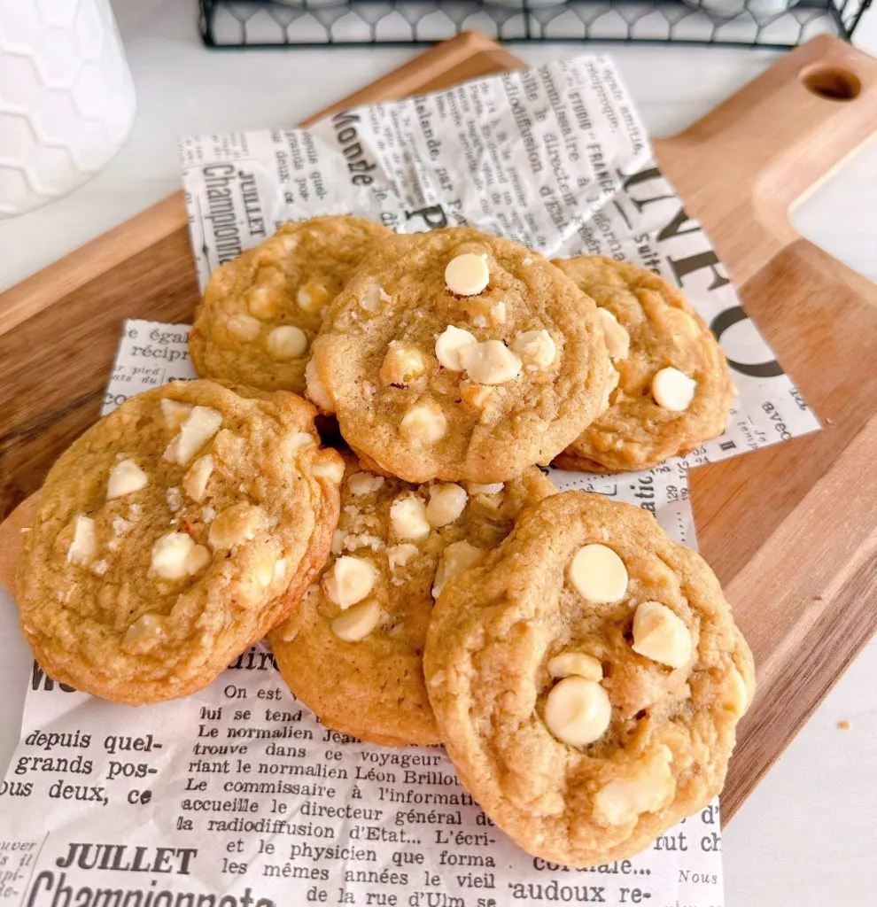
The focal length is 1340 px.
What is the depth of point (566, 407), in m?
0.293
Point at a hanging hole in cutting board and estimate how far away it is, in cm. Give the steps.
Position in the image: (831, 82)
Edge pixels: (801, 75), (861, 89)
Apparent size = sqrt((861 - 801)^2 + (89 - 75)^2) = 62 px
Actual size ≈ 1.9 cm
Depth = focal length * actual size / apparent size = 1340 * 1.9 / 62 = 41.1 cm
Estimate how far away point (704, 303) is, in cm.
36.3
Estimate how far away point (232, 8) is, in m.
0.455
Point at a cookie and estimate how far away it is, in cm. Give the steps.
Position in the image: (586, 679)
Edge pixels: (578, 492), (595, 864)
Apparent size = sqrt((595 - 578)^2 + (864 - 492)^2) = 372 px
Actual size ≈ 7.5 cm
Depth = focal length * actual size / apparent size = 1340 * 7.5 / 372 = 27.0 cm
